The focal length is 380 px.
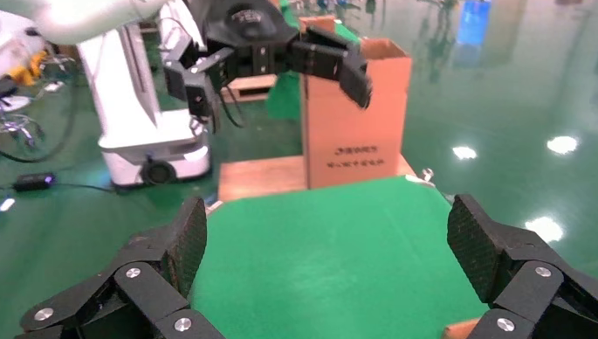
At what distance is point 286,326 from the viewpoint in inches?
25.38

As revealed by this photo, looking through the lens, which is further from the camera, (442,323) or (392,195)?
(392,195)

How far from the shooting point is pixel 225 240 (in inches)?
33.17

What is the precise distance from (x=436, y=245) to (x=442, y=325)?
7.90 inches

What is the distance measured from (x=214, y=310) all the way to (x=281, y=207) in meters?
0.321

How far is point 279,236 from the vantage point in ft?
2.773

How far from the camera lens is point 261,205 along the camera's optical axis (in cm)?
94.7

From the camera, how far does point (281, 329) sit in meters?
0.638

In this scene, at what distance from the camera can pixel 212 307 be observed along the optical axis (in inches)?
26.96

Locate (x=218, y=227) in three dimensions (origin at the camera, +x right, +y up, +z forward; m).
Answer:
(-0.186, -0.135, 0.880)

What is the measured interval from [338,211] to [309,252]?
0.497 ft

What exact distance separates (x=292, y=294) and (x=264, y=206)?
0.289m

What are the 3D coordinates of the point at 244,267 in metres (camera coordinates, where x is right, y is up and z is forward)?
(-0.110, -0.200, 0.767)

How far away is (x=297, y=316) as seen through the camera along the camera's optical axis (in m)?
0.660

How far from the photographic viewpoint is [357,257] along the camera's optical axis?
77.6cm

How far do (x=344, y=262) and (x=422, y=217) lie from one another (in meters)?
0.235

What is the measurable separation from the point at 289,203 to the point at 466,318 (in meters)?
0.476

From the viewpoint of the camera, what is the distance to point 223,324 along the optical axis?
0.654 meters

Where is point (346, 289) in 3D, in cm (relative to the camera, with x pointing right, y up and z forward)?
(8.9, -22.6, 70.5)
